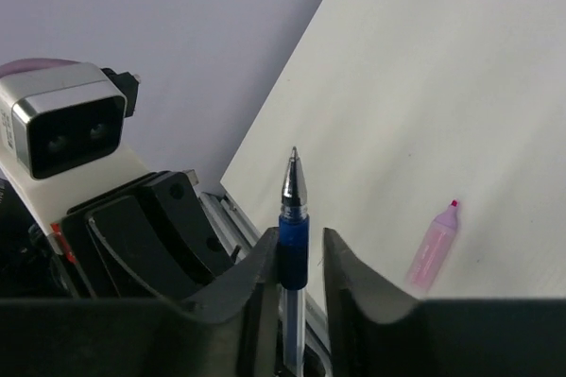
From the point of view of a person staring straight into this camera, is the pink pen at pixel [429, 258] toward their right or left?
left
Were the wrist camera rolled upside down about its lens axis, would the pink pen at pixel [429, 258] show up to the left or right of the blue pen at pixel [293, 248]?
left
